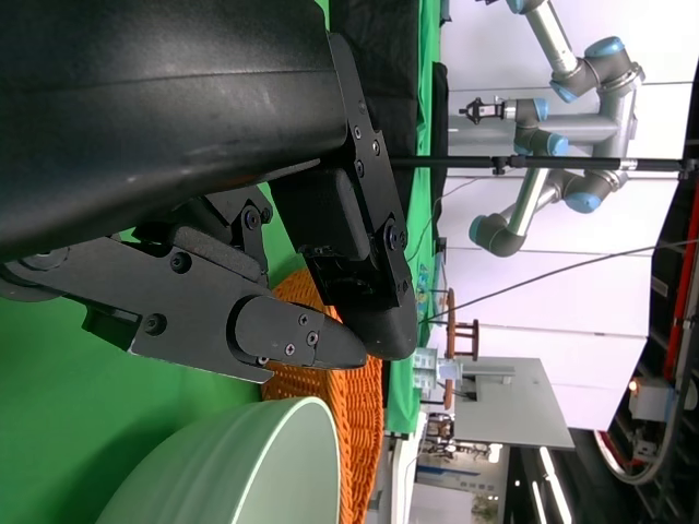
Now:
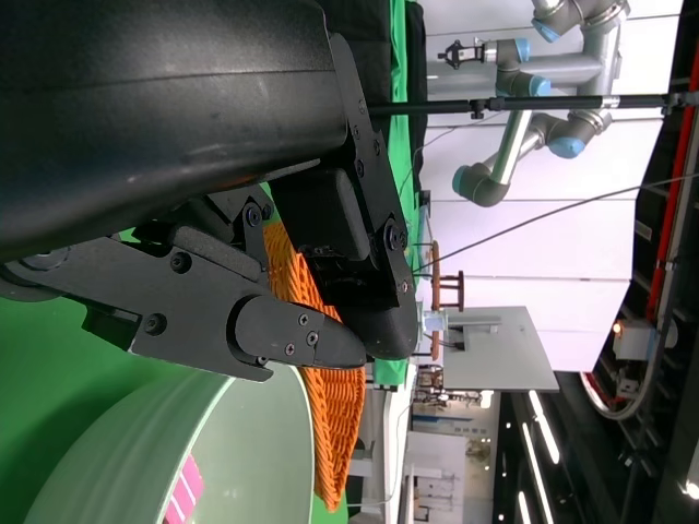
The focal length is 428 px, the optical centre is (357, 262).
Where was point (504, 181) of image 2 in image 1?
[520, 232]
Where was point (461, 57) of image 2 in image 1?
[481, 113]
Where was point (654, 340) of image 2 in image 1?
[673, 400]
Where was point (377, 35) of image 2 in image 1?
[405, 93]
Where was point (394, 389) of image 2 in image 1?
[405, 437]
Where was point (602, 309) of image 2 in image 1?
[617, 365]
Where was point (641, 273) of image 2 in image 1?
[658, 330]
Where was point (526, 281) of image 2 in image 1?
[540, 332]
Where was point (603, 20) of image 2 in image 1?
[619, 84]
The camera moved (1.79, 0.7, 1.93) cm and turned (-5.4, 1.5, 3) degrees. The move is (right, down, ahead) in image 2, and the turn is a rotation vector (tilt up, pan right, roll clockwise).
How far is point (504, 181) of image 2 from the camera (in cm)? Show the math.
Same point in image 1: (520, 232)
Lens distortion: small
With the camera's turn undone = (520, 232) rotated by (5.4, -1.5, -3) degrees = (506, 183)
Disparity in x = 506 − 504 = 2 px, too small to triangulate
Depth ≈ 151.3 cm
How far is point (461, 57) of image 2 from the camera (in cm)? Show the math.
Same point in image 1: (481, 113)
Lens distortion: small
With the camera's turn undone = (481, 113) rotated by (5.4, -1.5, -3) degrees = (464, 61)
Disparity in y = 61 − 57 = 4 px, too small to triangulate
Depth ≈ 138.8 cm
